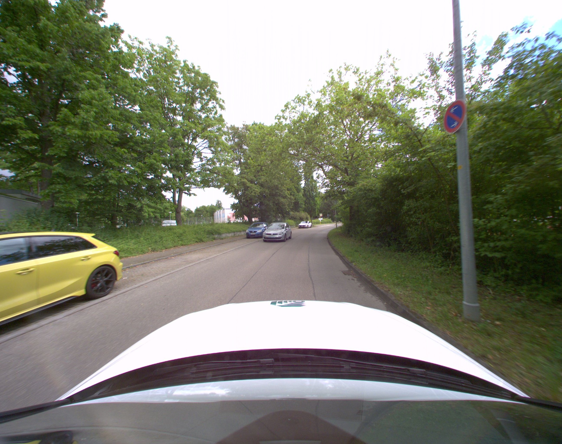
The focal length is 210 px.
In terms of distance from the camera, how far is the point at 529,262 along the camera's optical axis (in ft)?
12.8

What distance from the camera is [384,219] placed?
946cm

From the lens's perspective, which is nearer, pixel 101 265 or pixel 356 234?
pixel 101 265

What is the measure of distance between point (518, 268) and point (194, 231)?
17.4m

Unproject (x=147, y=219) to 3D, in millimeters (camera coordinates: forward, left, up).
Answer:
(17311, 11279, 103)

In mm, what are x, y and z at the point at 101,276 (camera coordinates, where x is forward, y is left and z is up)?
(4409, 3841, -1160)

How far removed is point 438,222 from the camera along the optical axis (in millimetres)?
6635

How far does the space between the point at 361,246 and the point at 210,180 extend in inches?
647

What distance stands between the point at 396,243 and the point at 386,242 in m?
0.51

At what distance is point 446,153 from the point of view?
4.73 meters

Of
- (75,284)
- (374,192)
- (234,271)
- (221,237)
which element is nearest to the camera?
(75,284)

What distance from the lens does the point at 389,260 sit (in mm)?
6895

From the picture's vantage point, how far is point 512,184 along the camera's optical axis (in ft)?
11.4

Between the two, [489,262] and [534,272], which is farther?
[489,262]

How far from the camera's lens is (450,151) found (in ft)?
17.5

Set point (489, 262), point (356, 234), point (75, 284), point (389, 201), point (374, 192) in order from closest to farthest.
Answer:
1. point (75, 284)
2. point (489, 262)
3. point (389, 201)
4. point (374, 192)
5. point (356, 234)

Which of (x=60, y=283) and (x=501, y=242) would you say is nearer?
(x=60, y=283)

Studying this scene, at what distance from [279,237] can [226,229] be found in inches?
253

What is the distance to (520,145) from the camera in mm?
3880

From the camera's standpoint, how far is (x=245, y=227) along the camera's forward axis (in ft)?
80.2

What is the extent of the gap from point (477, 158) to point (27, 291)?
8.99 m

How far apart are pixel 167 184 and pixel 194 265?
7.88 metres

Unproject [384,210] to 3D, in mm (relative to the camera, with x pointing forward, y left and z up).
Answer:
(9473, -4500, 453)
